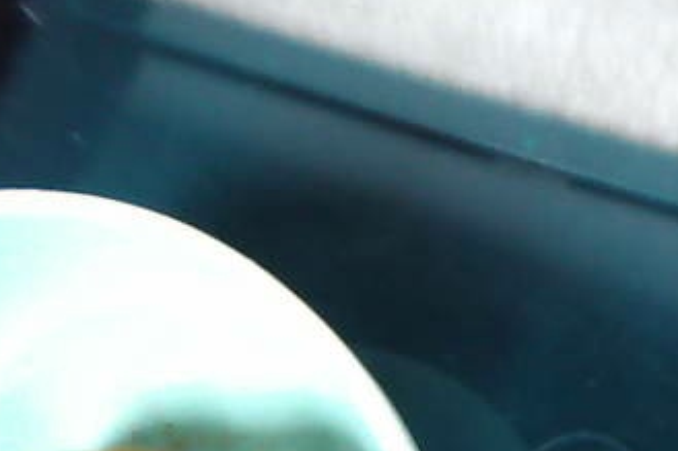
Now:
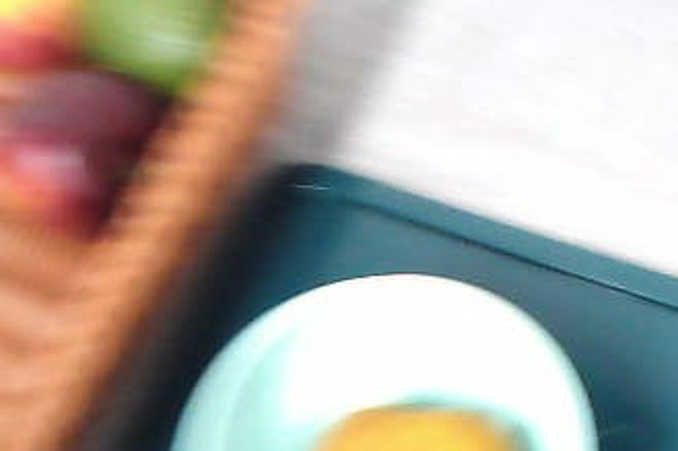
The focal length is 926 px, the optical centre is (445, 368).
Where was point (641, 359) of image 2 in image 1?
[621, 307]
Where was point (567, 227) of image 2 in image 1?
[487, 66]
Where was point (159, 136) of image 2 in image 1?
out of view
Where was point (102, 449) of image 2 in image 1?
out of view
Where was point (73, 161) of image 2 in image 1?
out of view
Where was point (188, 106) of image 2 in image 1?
out of view
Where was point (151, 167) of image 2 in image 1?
out of view
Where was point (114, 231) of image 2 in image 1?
out of view
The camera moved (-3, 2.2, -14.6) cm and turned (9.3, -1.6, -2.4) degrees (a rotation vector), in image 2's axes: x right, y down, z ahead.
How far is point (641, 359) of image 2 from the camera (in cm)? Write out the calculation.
Match in image 1: (621, 307)
Lens distortion: small
With the camera's turn undone = (621, 307) rotated by (-9.3, 1.6, 2.4) degrees = (648, 466)
Shift in y = 466 − 359 = 107 px
Pixels from centre = 466 − 368 = 98 px
Depth = (focal length × move down − pixels from centre × move ahead) ÷ shift = (926 × 2.2 − 98 × (-14.6)) ÷ 107 = (2037.2 − (-1430.8)) ÷ 107 = 3468 ÷ 107 = 32.4 cm
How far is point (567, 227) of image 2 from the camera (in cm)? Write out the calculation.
Match in image 1: (487, 66)
Lens distortion: small
With the camera's turn undone = (487, 66) rotated by (-9.3, 1.6, 2.4) degrees = (520, 227)
Shift in x = 520 − 567 = -47 px
Pixels from centre = 520 − 445 = 75 px
Depth = (focal length × move right − pixels from centre × move ahead) ÷ shift = (926 × (-3) − 75 × (-14.6)) ÷ (-47) = (-2778 − (-1095)) ÷ (-47) = -1683 ÷ (-47) = 35.8 cm
